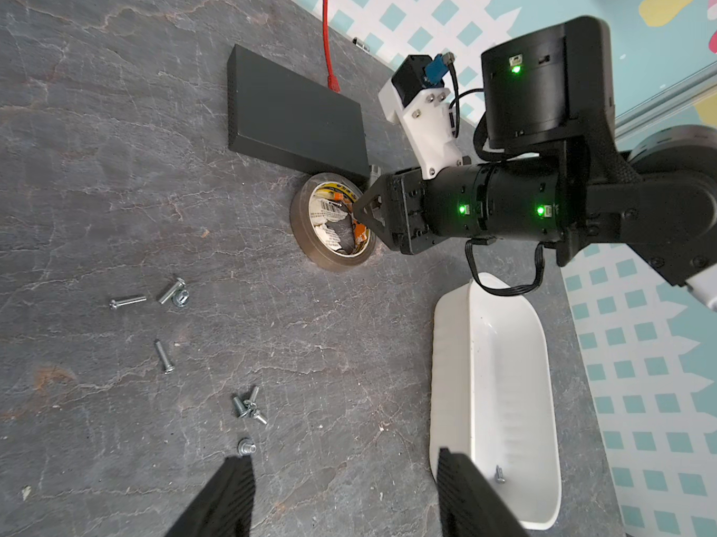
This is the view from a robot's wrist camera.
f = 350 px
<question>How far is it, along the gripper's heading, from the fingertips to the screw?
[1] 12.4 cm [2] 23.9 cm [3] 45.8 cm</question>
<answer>1</answer>
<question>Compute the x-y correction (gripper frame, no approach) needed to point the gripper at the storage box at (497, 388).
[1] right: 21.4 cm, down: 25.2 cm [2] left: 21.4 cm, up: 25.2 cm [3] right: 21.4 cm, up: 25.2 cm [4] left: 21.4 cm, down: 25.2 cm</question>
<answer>1</answer>
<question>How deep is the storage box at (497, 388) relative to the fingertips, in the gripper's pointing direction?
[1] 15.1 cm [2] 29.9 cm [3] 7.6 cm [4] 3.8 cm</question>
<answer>2</answer>
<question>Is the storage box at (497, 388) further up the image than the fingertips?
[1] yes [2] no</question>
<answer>1</answer>
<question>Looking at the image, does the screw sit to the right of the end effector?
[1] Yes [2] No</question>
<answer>2</answer>
